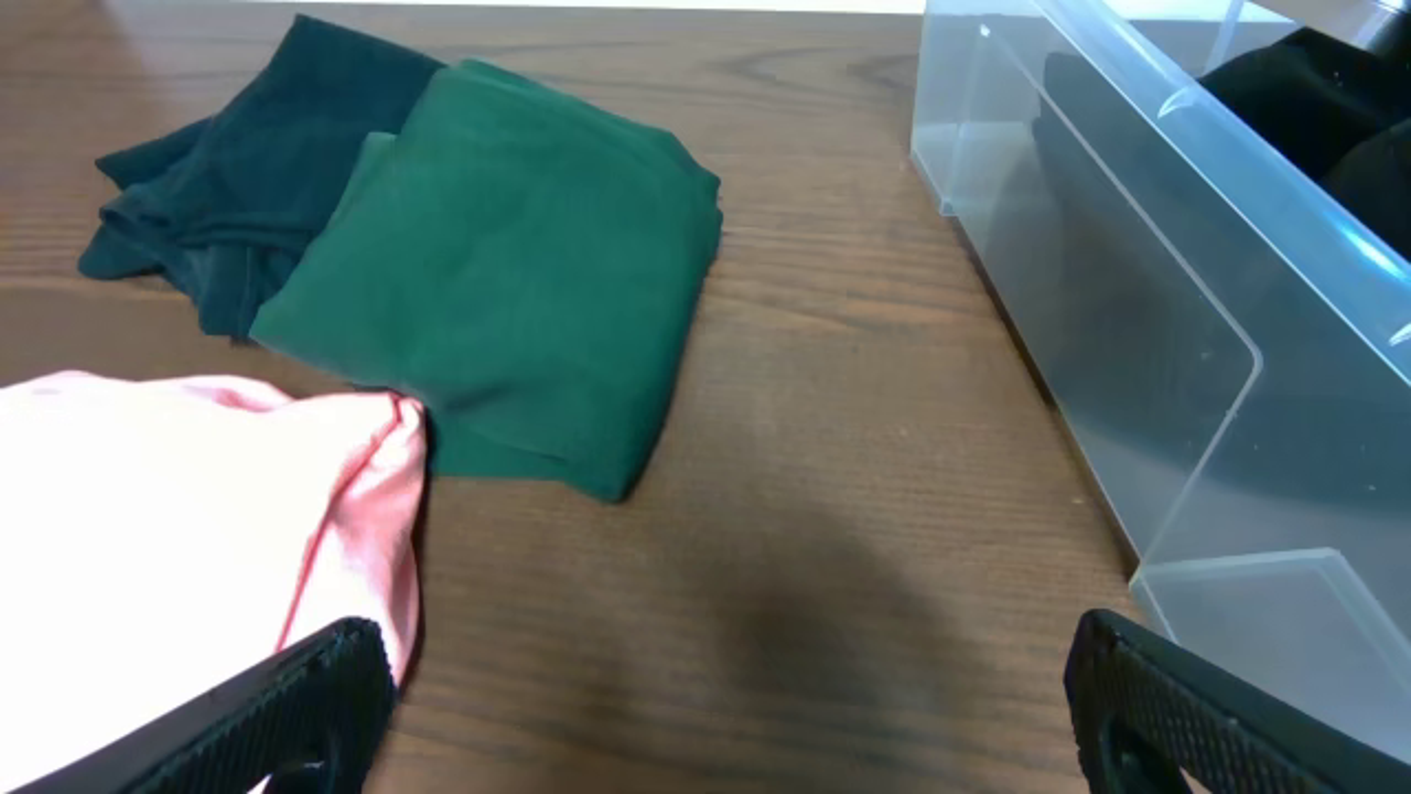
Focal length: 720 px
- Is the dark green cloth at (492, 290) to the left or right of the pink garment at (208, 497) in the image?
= right
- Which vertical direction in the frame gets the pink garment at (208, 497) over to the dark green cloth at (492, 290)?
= up
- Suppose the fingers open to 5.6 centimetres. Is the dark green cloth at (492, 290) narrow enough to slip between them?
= No
